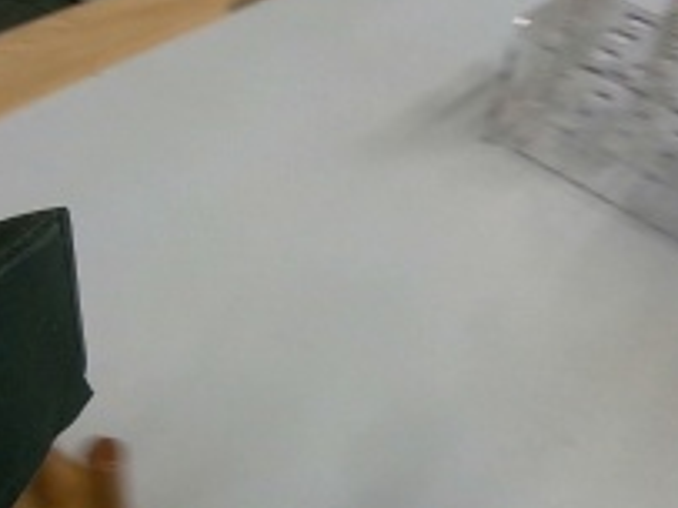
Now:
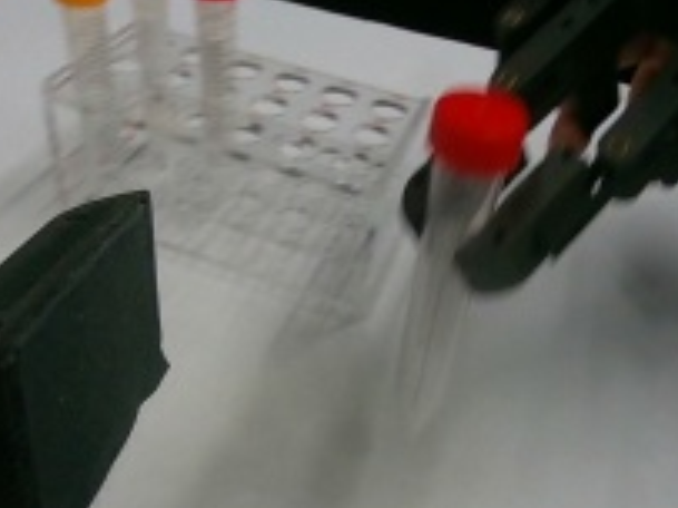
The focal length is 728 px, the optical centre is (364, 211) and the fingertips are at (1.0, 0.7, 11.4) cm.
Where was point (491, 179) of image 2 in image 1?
out of view
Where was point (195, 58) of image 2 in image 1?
[641, 22]
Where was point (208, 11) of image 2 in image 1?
out of view
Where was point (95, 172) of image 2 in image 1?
[523, 104]
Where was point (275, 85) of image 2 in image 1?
out of view
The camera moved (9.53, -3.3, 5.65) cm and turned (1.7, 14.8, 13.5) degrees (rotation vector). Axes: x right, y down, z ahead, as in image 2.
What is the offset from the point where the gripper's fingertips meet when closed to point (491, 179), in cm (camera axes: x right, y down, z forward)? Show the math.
Match in image 1: out of view, so can't triangulate
Depth by eye ≈ 16.2 cm
Right of the camera = (x - centre x) × depth / focal length = (491 - 364) × 16.2 / 728 = 2.8 cm
Down from the camera = (y - centre y) × depth / focal length = (179 - 211) × 16.2 / 728 = -0.7 cm
From the fingertips = (right, down, depth) - fingertips = (2.8, -0.7, 16.2) - (1.0, 0.7, 11.4) = (1.8, -1.4, 4.8) cm
Between the fingers? no
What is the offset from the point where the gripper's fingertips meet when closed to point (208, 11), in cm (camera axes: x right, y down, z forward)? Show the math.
Match in image 1: out of view, so can't triangulate
Depth by eye ≈ 29.3 cm
Right of the camera = (x - centre x) × depth / focal length = (208 - 364) × 29.3 / 728 = -6.3 cm
Down from the camera = (y - centre y) × depth / focal length = (11 - 211) × 29.3 / 728 = -8.0 cm
From the fingertips = (right, down, depth) - fingertips = (-6.3, -8.0, 29.3) - (1.0, 0.7, 11.4) = (-7.3, -8.7, 17.9) cm
Between the fingers? no
